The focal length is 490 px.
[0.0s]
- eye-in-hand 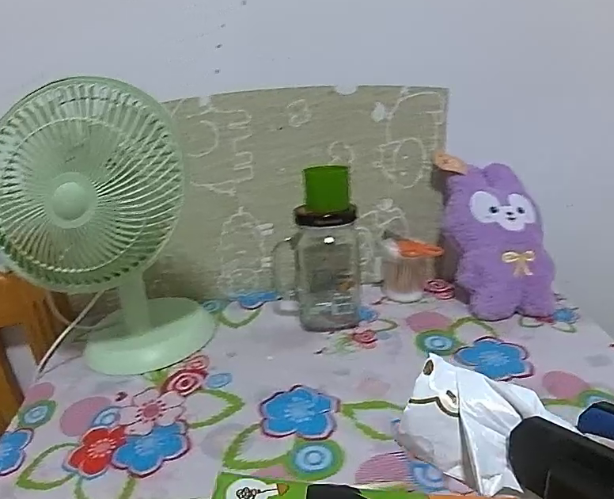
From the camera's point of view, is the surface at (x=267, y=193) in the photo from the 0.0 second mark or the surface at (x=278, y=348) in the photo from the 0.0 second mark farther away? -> The surface at (x=267, y=193) in the photo from the 0.0 second mark.
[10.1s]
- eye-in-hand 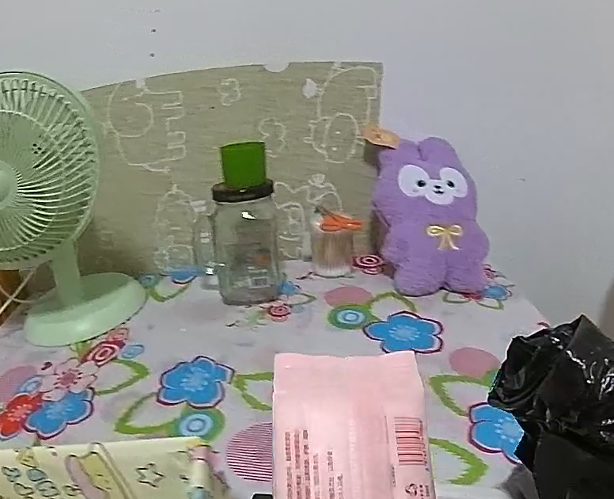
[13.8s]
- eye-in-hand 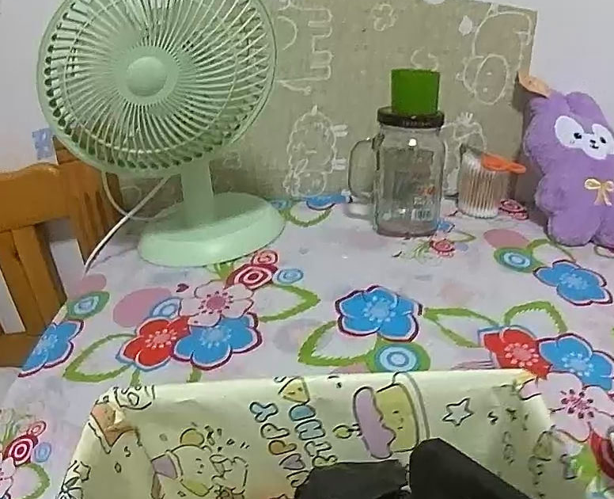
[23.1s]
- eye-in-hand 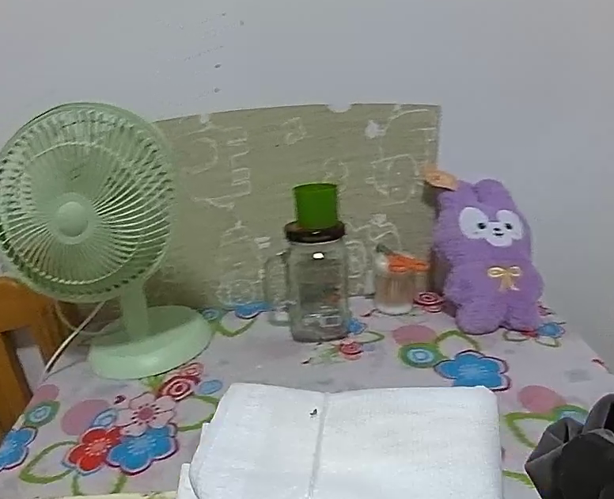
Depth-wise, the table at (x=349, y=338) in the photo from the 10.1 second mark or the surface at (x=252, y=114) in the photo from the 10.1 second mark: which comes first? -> The table at (x=349, y=338) in the photo from the 10.1 second mark.
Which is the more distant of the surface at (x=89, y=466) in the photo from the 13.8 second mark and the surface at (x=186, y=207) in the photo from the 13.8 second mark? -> The surface at (x=186, y=207) in the photo from the 13.8 second mark.
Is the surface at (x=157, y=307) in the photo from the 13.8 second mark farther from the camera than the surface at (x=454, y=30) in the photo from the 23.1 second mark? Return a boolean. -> False
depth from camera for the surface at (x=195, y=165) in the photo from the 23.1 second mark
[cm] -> 67.2cm.
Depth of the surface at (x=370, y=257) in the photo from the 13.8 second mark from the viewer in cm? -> 50.7cm.
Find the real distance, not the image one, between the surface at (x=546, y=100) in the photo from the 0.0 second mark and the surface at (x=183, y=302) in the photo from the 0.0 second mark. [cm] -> 59.4cm.
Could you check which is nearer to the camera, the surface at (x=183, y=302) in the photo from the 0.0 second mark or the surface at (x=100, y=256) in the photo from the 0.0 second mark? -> The surface at (x=100, y=256) in the photo from the 0.0 second mark.
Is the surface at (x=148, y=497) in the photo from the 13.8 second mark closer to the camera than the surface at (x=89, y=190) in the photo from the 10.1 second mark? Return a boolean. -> True
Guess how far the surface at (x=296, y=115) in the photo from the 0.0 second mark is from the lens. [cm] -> 63.8cm.
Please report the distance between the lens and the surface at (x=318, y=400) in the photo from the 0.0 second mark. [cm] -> 43.8cm.
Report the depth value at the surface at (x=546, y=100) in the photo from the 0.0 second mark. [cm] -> 64.8cm.
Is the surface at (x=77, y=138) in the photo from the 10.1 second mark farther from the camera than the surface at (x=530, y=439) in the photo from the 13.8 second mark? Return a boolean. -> True
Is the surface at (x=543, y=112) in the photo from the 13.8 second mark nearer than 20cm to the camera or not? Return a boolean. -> False
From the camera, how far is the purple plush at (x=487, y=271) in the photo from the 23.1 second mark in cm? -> 59.0cm.
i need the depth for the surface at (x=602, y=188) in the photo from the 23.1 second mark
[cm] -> 69.8cm.
